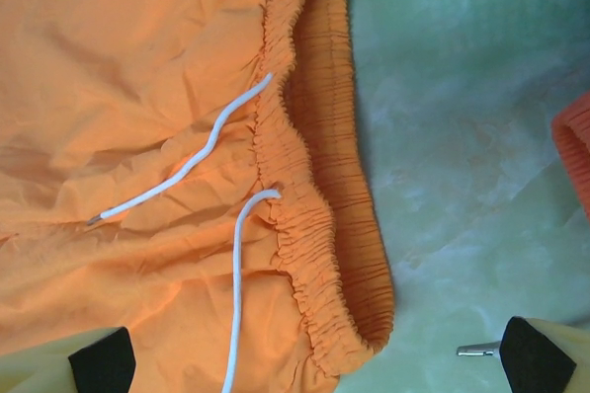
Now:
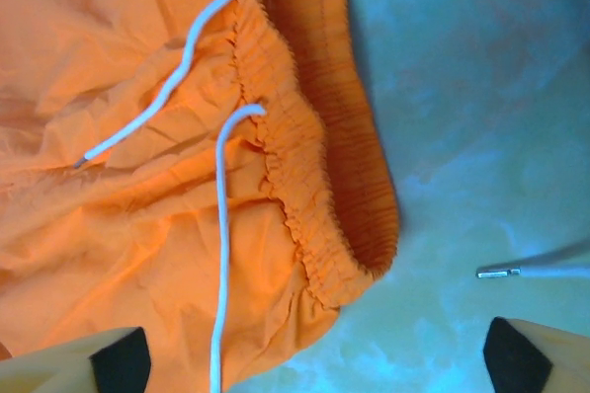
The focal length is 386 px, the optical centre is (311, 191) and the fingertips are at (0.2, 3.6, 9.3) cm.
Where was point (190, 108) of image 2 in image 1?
[207, 182]
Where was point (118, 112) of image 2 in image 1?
[140, 179]
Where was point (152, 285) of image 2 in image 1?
[158, 347]
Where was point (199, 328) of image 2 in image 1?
[201, 390]
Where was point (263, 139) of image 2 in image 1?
[275, 218]
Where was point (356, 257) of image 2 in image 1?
[359, 333]
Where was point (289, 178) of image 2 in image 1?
[298, 255]
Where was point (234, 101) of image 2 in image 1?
[251, 181]
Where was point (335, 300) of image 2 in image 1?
[337, 369]
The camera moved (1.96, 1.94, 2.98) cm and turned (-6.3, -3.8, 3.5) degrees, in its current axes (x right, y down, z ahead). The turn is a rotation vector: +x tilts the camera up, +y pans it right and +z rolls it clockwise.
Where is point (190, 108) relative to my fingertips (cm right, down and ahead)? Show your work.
In image 1: (207, 182)
Lens distortion: small
Corrected for the turn = (207, 182) rotated by (6.3, 3.8, -3.5) degrees = (232, 145)
Disparity in x = 232 - 190 = 42 px
Pixels from centre = 232 - 311 = -79 px
Depth = (focal length · move right - pixels from centre · move ahead) / disparity = (386 · 1.96 - (-79) · 2.98) / 42 = (756.56 - (-235.42)) / 42 = 991.98 / 42 = 23.6 cm
Right of the camera = (x - centre x) · depth / focal length = (190 - 311) · 23.6 / 386 = -7.4 cm
Down from the camera = (y - centre y) · depth / focal length = (108 - 191) · 23.6 / 386 = -5.1 cm
Offset = (right, down, depth) - fingertips = (-7.4, -5.1, 23.6) - (0.2, 3.6, 9.3) = (-7.6, -8.7, 14.3) cm
Between the fingers? no
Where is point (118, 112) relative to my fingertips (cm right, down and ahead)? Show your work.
In image 1: (140, 179)
Lens distortion: small
Corrected for the turn = (140, 179) rotated by (6.3, 3.8, -3.5) degrees = (167, 147)
Disparity in x = 167 - 118 = 49 px
Pixels from centre = 167 - 311 = -144 px
Depth = (focal length · move right - pixels from centre · move ahead) / disparity = (386 · 1.96 - (-144) · 2.98) / 49 = (756.56 - (-429.12)) / 49 = 1185.68 / 49 = 24.2 cm
Right of the camera ≈ -12.2 cm
Down from the camera ≈ -5.0 cm
Offset = (right, down, depth) - fingertips = (-12.2, -5.0, 24.2) - (0.2, 3.6, 9.3) = (-12.4, -8.6, 14.9) cm
Between the fingers? no
